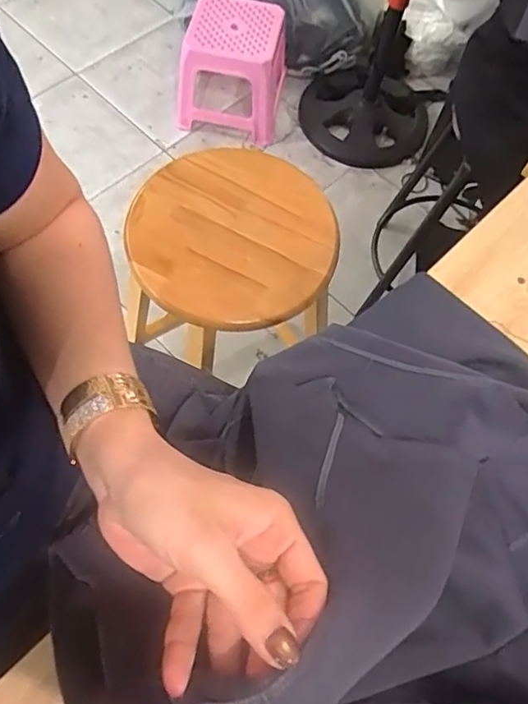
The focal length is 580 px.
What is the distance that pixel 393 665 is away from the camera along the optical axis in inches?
14.86

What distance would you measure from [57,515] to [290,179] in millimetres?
548

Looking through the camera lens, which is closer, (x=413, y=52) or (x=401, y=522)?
(x=401, y=522)

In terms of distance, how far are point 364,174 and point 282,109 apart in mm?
312

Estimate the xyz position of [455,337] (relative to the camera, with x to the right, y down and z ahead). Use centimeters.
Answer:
(17.3, -1.4, 52.4)

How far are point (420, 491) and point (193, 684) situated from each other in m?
0.198

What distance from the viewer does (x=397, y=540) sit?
1.160 ft

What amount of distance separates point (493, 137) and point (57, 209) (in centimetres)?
74.1

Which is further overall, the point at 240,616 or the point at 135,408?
the point at 135,408

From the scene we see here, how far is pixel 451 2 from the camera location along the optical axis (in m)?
1.613

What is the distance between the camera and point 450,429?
47.2 cm

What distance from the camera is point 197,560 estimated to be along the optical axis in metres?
0.248

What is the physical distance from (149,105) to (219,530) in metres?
1.572

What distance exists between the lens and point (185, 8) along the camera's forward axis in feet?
5.104

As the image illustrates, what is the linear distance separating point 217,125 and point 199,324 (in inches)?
40.26

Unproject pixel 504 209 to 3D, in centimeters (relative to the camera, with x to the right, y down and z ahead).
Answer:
(26.1, -15.5, 62.2)

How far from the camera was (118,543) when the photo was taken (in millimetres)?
285

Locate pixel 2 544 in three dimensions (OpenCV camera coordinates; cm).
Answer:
(-17.0, 12.4, 37.8)

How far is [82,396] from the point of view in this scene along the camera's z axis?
29.8cm

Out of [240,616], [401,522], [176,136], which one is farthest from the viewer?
[176,136]

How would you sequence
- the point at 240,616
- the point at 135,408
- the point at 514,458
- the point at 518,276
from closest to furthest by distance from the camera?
the point at 240,616
the point at 135,408
the point at 514,458
the point at 518,276

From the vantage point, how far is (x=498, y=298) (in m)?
0.563
